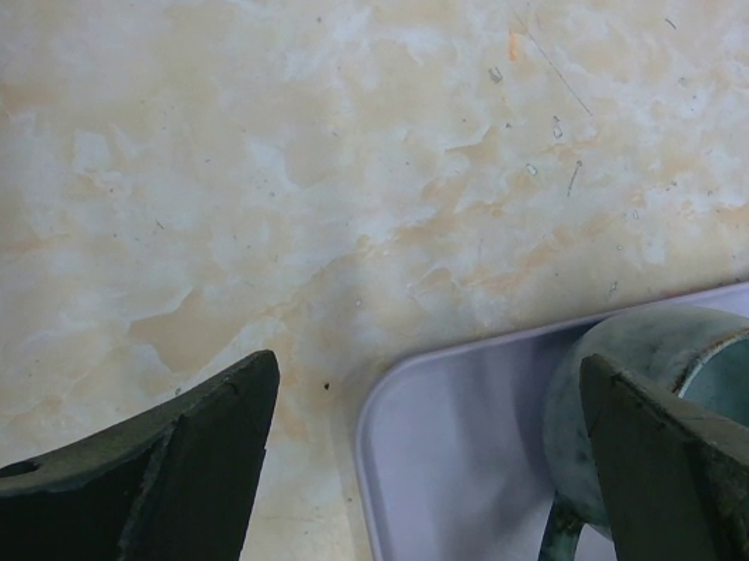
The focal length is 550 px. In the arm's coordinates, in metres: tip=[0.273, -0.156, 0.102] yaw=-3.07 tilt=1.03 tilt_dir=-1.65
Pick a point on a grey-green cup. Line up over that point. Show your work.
Grey-green cup: pixel (736, 366)
Spot straight below the gripper: (386, 371)
Error right in the picture ~ 0.134 m
Error up in the picture ~ 0.001 m
Picture right, in the arm's axes = (cos(yaw), sin(yaw)) = (cos(-3.07), sin(-3.07)) = (-0.997, -0.072)
Picture up, in the arm's axes = (-sin(yaw), cos(yaw)) = (0.072, -0.997)
Move = error right * picture right + error up * picture up = 0.134 * (-0.997, -0.072) + 0.001 * (0.072, -0.997) = (-0.134, -0.011) m
Goal = tip + move = (0.273, -0.156) + (-0.134, -0.011) = (0.139, -0.167) m
Distance to move = sqrt((-0.134)**2 + (-0.011)**2) = 0.134 m
Lined up before the move (within 0.02 m)? 0.134 >= 0.02, so no
